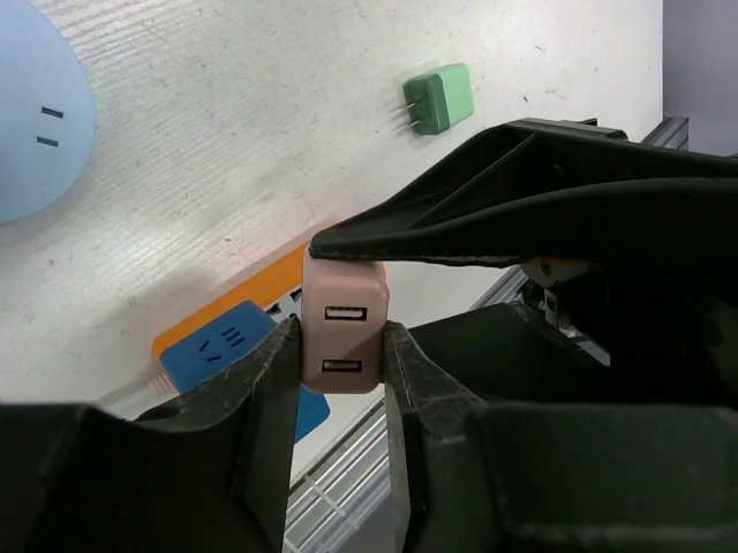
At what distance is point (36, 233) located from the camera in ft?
0.738

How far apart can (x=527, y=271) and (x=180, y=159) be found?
19.7cm

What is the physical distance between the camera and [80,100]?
0.651ft

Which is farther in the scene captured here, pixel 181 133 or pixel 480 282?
pixel 480 282

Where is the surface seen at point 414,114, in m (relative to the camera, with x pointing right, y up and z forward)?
(0.041, 0.126, 0.343)

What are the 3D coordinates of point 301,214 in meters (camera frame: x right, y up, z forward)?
(-0.041, 0.046, 0.313)

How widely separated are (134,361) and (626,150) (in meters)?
0.271

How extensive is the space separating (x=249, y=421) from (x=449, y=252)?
7.5 centimetres

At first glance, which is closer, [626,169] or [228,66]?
[626,169]

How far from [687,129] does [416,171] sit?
0.523m

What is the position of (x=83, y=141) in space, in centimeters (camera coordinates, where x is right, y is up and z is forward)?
(-12.5, 6.3, 20.3)

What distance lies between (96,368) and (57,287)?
5.3 cm

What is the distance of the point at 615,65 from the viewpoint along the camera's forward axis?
501 mm

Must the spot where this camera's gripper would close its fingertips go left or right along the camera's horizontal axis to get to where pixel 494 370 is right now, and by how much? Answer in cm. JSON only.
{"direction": "right", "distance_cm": 5.0}

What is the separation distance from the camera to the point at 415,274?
0.397 m

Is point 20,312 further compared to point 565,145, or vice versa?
point 20,312

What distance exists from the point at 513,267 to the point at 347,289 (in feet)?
1.280

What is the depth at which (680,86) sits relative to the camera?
2.003 feet

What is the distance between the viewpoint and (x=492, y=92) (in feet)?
1.295

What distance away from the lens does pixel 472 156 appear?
0.521ft

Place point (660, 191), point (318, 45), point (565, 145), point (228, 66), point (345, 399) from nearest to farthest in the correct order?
1. point (660, 191)
2. point (565, 145)
3. point (228, 66)
4. point (318, 45)
5. point (345, 399)

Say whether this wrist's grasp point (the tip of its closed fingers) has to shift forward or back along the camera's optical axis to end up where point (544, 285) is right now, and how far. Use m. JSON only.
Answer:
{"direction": "forward", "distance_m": 0.021}

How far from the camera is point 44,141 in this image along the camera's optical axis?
194 mm

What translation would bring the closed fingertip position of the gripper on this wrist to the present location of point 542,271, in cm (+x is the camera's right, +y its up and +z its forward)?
(7.3, 2.0, 1.8)

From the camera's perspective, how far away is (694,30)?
56.1 centimetres

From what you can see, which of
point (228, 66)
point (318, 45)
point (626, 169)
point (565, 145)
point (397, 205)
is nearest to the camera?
point (626, 169)

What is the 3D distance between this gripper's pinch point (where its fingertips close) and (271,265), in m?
0.170
